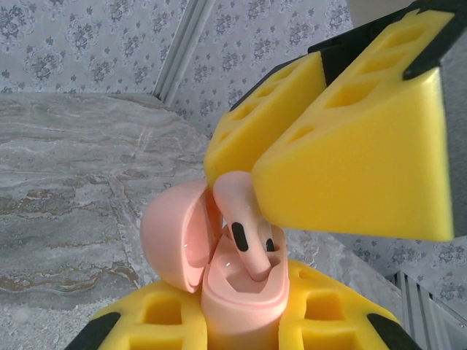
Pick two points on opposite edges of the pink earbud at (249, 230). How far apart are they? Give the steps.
Real span ~ 2.7 cm
Edge pixels: (227, 174), (267, 274)
Span in pixels = sqrt((267 - 227)**2 + (274 - 174)**2) = 108 px
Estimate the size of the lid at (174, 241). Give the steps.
Real span ~ 2.8 cm
Edge pixels: (160, 276), (202, 179)
Span in pixels = sqrt((202 - 160)**2 + (276 - 179)**2) = 106 px
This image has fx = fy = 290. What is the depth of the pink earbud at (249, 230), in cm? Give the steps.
Depth = focal length * real span / span in pixels = 290 * 2.7 / 108 = 7.2 cm
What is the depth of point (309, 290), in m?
0.07
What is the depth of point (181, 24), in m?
0.69
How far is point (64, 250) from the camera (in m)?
0.29
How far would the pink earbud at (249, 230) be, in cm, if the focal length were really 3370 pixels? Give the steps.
Depth = focal length * real span / span in pixels = 3370 * 2.7 / 108 = 84.2 cm
